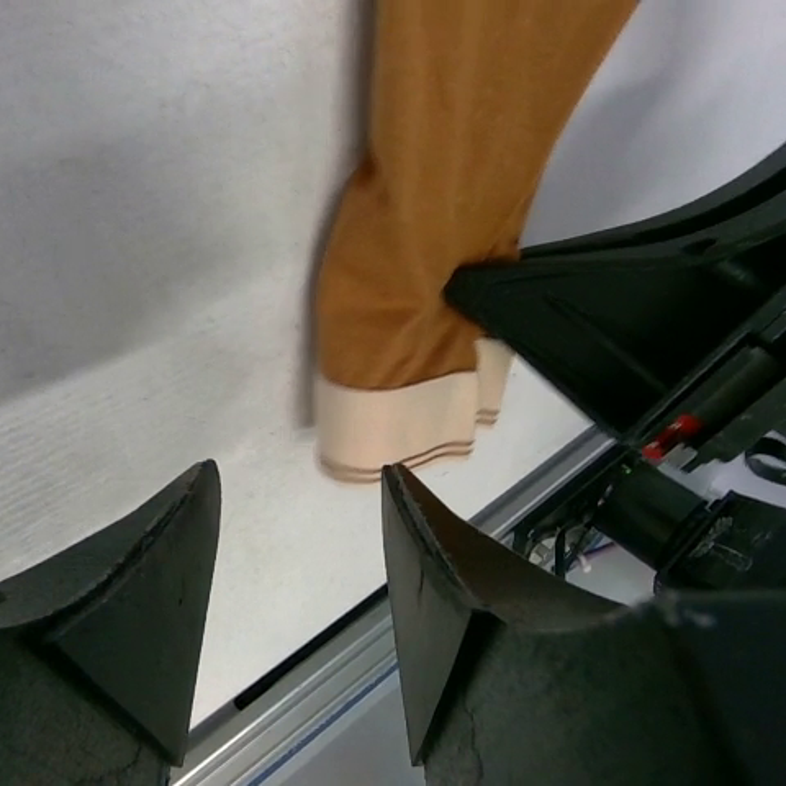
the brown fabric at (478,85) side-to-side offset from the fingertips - 5 cm to the right
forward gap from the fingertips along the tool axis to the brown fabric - 11 cm
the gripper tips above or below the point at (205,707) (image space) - above
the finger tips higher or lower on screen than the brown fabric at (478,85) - lower
